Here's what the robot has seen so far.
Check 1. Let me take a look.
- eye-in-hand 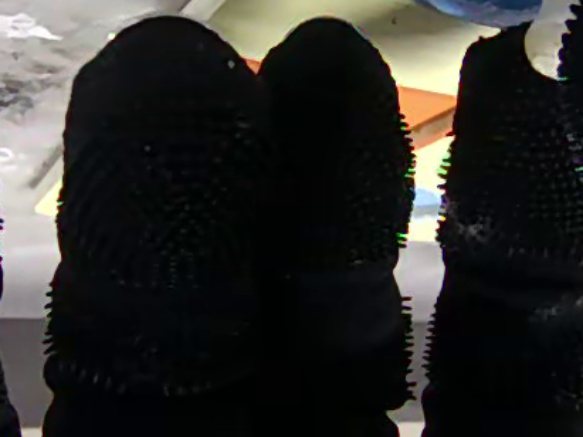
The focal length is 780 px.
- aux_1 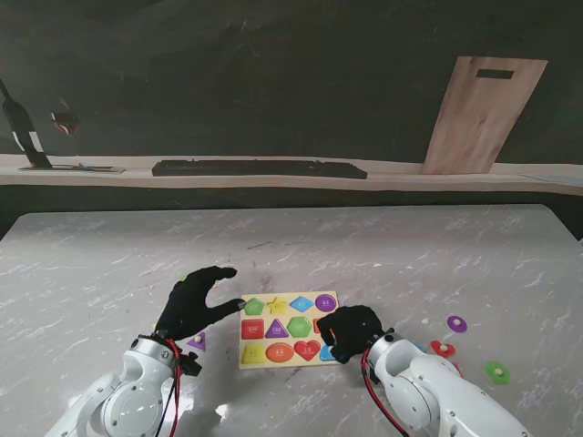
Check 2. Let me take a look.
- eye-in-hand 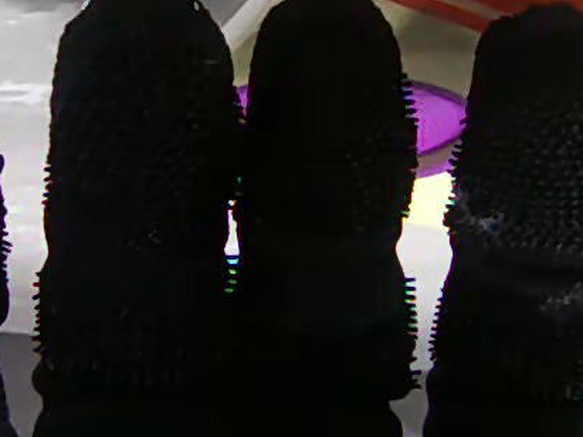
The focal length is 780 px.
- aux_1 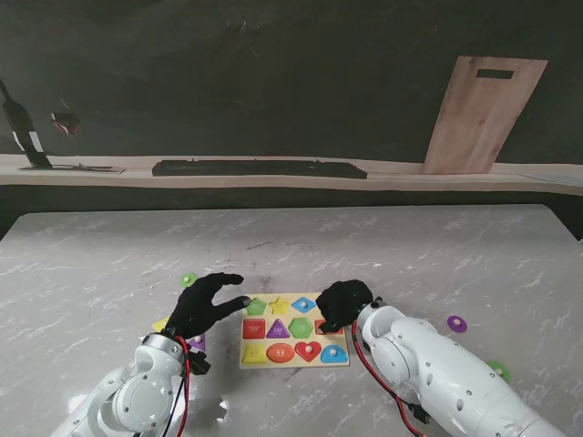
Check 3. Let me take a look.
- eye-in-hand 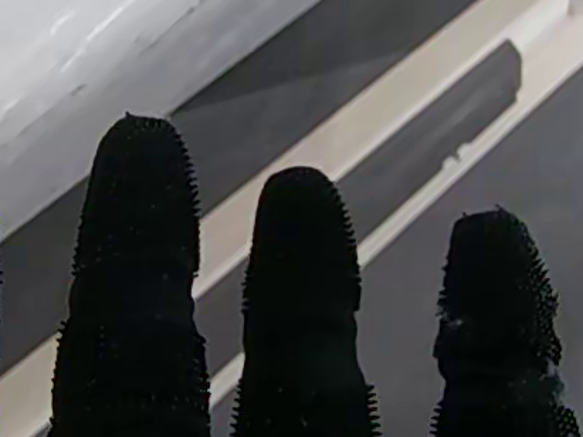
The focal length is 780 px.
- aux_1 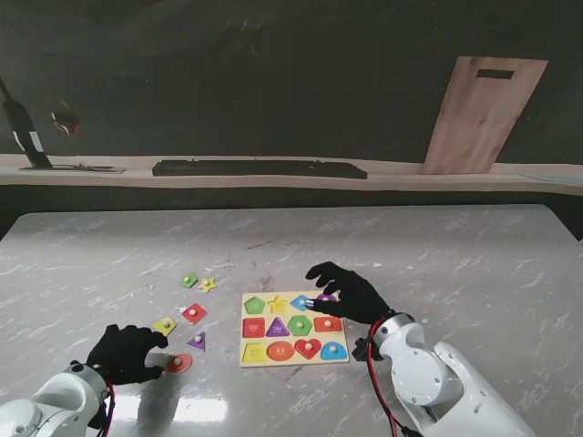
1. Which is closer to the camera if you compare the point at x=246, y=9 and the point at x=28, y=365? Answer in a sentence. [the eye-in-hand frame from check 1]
Between the point at x=246, y=9 and the point at x=28, y=365, the one that comes first in depth is the point at x=246, y=9.
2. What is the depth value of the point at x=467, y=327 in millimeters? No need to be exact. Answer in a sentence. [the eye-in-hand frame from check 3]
The z-distance from the camera to the point at x=467, y=327 is 127 mm.
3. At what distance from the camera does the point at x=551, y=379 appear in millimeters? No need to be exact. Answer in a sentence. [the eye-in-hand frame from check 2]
The photo places the point at x=551, y=379 at a depth of 101 mm.
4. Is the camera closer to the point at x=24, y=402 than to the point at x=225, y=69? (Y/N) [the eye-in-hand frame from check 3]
Y
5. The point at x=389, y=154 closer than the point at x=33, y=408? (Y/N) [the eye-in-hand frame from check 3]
N
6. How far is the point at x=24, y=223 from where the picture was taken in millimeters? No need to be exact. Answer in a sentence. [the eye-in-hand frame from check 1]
By my estimate, the point at x=24, y=223 is 241 mm from the camera.
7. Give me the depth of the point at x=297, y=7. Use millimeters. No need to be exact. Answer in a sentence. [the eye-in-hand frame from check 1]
The z-distance from the camera to the point at x=297, y=7 is 107 mm.
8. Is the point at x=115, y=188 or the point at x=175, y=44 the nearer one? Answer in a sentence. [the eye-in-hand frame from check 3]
For the point at x=115, y=188 versus the point at x=175, y=44, closer to the camera is the point at x=115, y=188.
